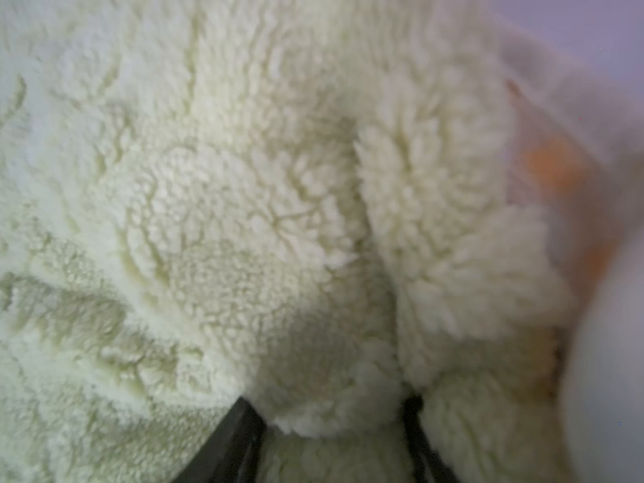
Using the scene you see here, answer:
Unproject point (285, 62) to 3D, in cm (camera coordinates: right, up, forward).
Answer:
(-0.8, 3.8, 6.1)

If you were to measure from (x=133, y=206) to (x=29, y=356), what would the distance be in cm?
7.5

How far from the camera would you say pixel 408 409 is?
80mm

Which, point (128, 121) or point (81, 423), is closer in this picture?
point (128, 121)

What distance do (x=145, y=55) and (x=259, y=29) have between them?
0.110ft

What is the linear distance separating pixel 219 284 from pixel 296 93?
0.177 feet

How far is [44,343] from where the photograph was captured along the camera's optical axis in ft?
0.315

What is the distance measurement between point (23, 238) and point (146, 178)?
0.064 metres

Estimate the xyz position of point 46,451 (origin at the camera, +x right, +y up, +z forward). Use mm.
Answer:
(-102, -72, 102)

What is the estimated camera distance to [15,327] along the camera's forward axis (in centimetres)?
9.8

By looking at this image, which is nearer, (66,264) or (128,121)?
(128,121)

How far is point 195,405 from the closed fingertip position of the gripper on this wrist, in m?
0.049

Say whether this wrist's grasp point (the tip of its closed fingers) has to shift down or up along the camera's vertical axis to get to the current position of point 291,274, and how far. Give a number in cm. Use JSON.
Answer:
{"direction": "up", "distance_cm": 4.1}

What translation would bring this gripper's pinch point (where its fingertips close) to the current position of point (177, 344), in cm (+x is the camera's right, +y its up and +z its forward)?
(-5.3, 1.7, 0.1)

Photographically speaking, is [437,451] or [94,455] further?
[94,455]

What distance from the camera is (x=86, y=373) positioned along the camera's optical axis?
9.7 cm

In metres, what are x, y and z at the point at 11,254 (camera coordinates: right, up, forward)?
(-0.111, -0.004, 0.099)

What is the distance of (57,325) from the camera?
0.317 feet

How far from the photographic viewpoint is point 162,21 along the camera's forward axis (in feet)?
0.224

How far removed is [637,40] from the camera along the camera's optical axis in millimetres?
87

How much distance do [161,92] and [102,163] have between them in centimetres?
2.6

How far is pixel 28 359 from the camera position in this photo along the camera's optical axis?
100mm

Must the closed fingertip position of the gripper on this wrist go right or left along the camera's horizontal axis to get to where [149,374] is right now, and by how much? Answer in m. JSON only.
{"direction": "left", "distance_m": 0.063}

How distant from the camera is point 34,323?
98mm

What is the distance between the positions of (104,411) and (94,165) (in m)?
0.083
